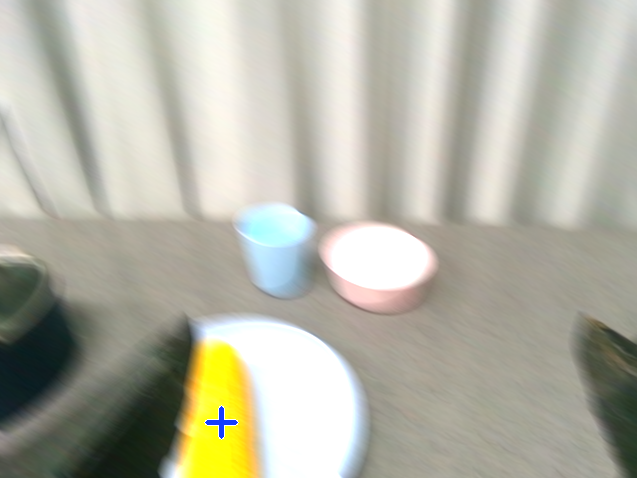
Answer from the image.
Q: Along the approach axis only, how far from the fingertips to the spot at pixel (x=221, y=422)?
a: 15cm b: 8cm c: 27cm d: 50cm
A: a
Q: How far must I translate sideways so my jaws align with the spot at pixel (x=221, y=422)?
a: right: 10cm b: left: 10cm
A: b
